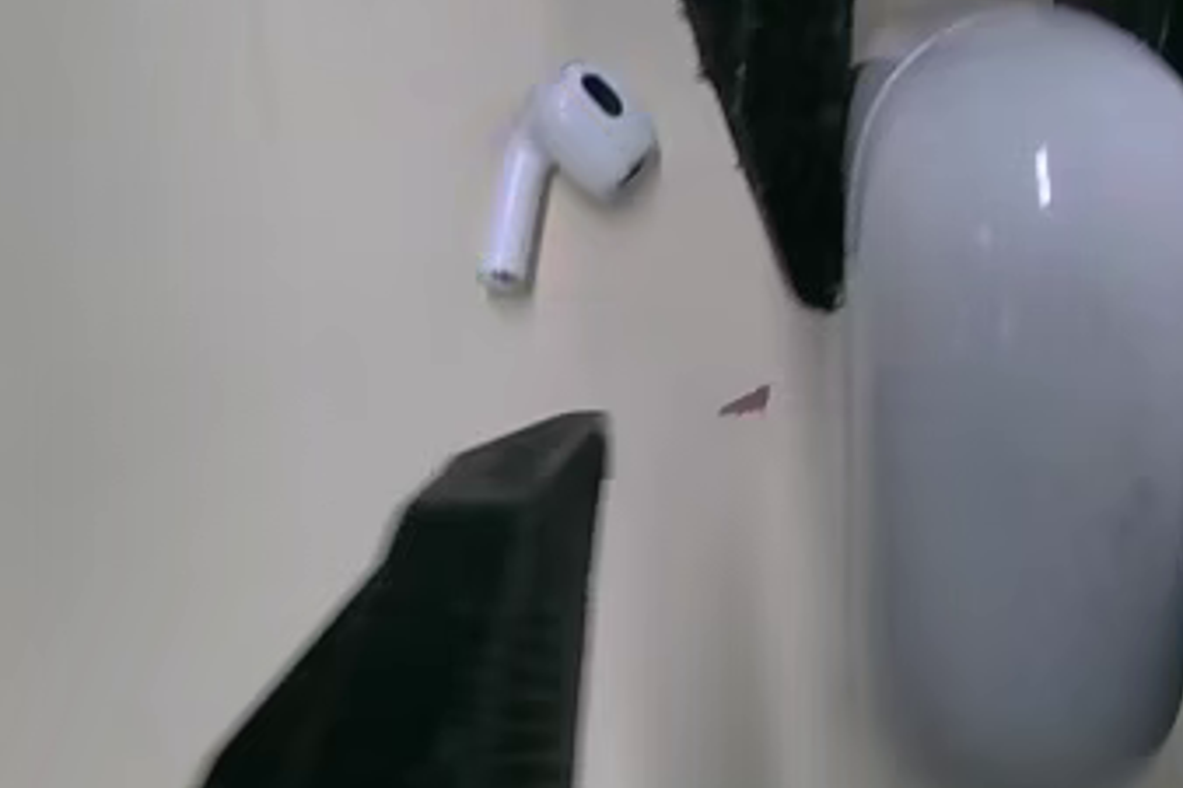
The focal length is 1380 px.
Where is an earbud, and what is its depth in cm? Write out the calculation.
Pixel: (579, 131)
Endpoints: (491, 226), (624, 97)
Size in the image = √((624 − 491)² + (226 − 97)²) = 185 px
Actual size ≈ 2.3 cm
Depth = focal length × actual size / size in the image = 1380 × 2.3 / 185 = 17.2 cm
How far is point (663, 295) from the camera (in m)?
0.171
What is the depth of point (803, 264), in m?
0.098
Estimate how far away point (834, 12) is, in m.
0.090
